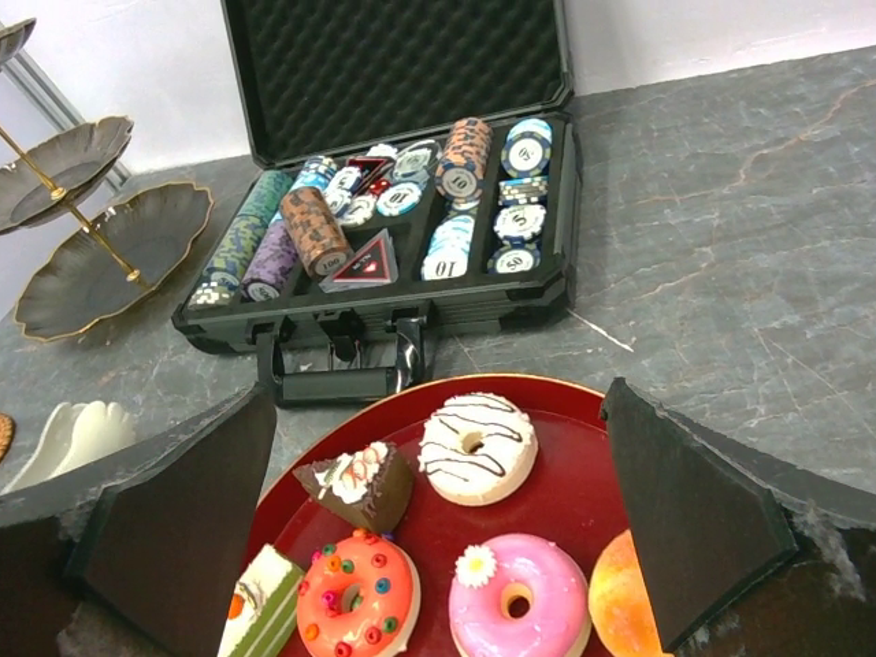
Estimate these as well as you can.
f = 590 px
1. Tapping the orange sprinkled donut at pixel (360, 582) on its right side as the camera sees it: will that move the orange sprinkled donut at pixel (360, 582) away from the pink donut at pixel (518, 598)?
yes
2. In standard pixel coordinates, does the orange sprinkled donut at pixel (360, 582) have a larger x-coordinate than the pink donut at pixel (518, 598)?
no
